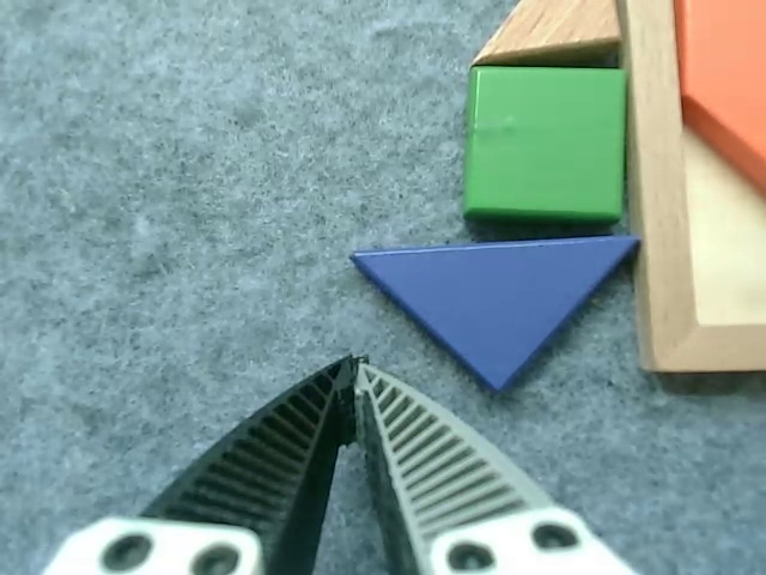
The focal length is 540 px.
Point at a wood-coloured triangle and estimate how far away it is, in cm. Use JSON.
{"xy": [558, 35], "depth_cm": 11.9}
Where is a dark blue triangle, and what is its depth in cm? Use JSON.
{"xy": [503, 292], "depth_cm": 11.6}
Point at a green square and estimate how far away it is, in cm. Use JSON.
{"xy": [546, 141], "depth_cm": 11.7}
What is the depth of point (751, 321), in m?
0.118
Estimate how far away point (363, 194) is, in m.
0.130
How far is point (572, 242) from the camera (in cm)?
11.6
